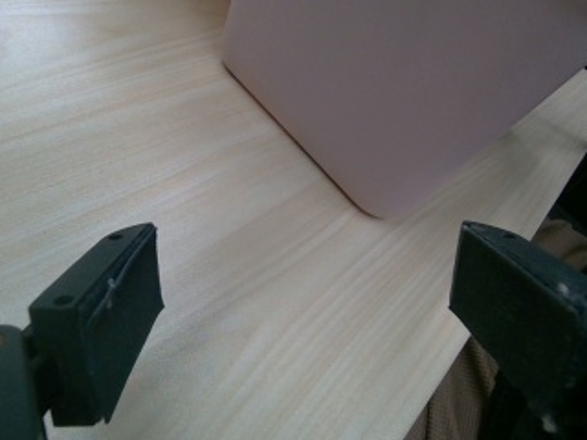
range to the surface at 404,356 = 0.18 m
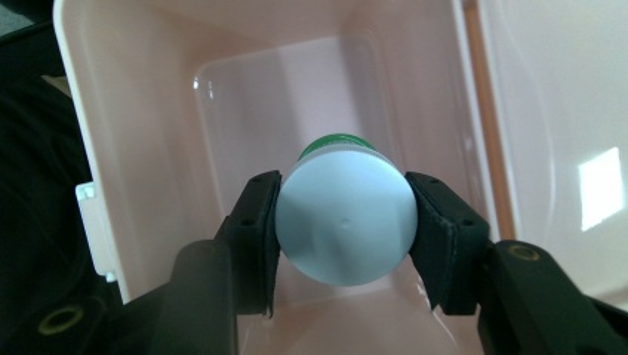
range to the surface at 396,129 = 0.25 m
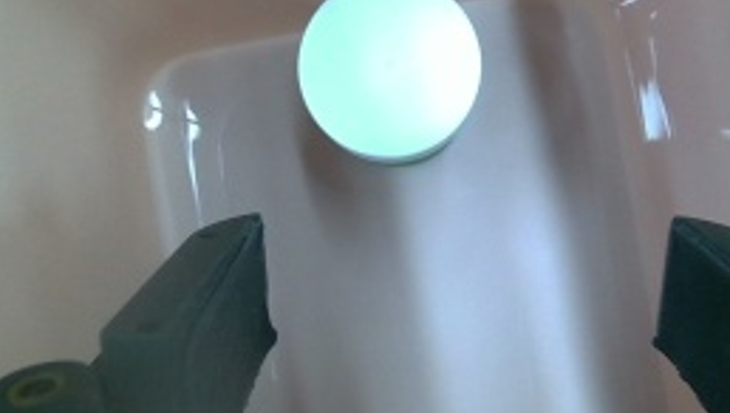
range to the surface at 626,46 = 0.18 m
